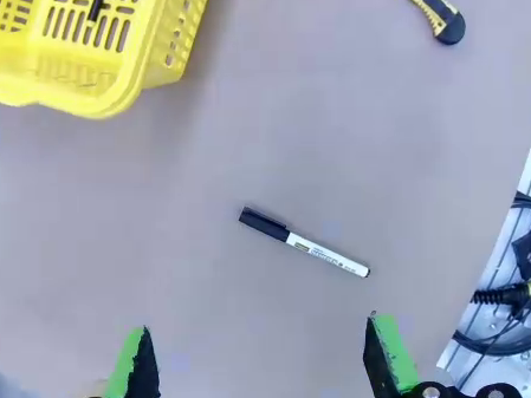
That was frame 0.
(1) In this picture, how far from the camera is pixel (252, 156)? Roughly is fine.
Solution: Pixel (252, 156) sits about 40 centimeters away.
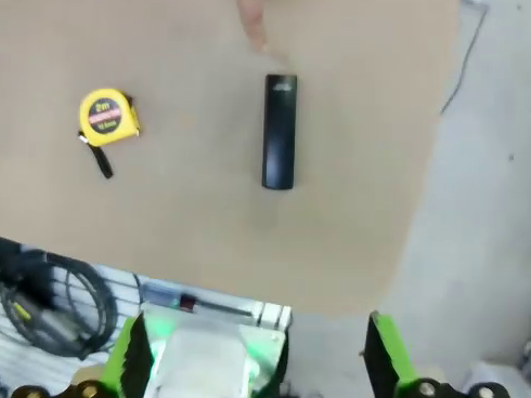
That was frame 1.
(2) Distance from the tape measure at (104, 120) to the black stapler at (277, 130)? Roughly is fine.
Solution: 18 centimeters or so.
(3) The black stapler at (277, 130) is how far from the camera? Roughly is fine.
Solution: 37 centimeters from the camera.
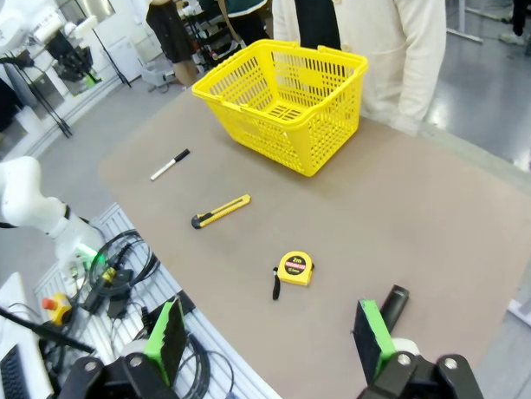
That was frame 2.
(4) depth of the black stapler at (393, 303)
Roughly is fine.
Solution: That's 43 centimeters.
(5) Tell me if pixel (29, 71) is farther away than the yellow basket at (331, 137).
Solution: yes
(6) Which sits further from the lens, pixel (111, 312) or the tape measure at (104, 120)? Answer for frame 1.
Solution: The farther one is pixel (111, 312).
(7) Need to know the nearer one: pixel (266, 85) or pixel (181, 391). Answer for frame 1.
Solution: Pixel (266, 85) is in front.
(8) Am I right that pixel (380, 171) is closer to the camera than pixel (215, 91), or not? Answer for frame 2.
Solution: yes
